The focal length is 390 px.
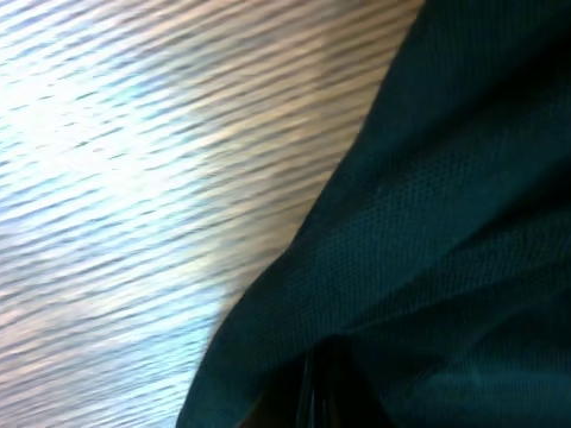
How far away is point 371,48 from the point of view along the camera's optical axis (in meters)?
0.08

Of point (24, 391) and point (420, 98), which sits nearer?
point (420, 98)

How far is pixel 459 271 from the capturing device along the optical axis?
8.1cm

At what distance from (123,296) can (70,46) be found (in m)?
0.06

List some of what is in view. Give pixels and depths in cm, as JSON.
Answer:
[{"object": "black fabric", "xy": [512, 238], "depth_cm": 7.7}]

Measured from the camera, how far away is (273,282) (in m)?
0.09

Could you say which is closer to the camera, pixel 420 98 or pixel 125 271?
pixel 420 98

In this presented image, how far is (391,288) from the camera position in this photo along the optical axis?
82 millimetres

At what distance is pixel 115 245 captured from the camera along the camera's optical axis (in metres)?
0.09

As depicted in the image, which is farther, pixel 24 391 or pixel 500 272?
pixel 24 391

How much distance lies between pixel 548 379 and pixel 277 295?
0.241 ft

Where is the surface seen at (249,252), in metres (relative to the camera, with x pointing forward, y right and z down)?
(0.093, -0.008, 0.009)

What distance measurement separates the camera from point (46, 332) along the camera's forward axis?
0.341 feet

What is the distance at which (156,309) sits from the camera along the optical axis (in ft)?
0.33

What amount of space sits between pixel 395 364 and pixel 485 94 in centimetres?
6.6

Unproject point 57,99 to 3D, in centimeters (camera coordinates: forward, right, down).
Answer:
(8.4, -4.7, -2.4)

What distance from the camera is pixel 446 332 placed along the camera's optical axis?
88 mm

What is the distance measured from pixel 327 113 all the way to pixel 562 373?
0.09 metres
